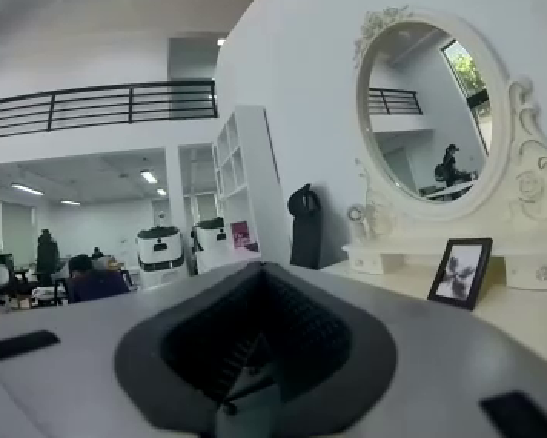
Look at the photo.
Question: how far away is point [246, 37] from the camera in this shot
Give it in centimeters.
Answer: I'd estimate 181.9 centimeters.

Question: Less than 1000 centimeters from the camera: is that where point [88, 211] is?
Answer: Yes

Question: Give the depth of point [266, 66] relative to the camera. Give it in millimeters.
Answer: The camera is 1521 millimeters from point [266, 66].

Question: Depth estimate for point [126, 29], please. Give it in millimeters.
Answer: It's 3093 millimeters away.

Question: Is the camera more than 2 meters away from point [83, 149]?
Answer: Yes

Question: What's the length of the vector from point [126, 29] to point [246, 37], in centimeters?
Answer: My estimate is 349.5 centimeters.

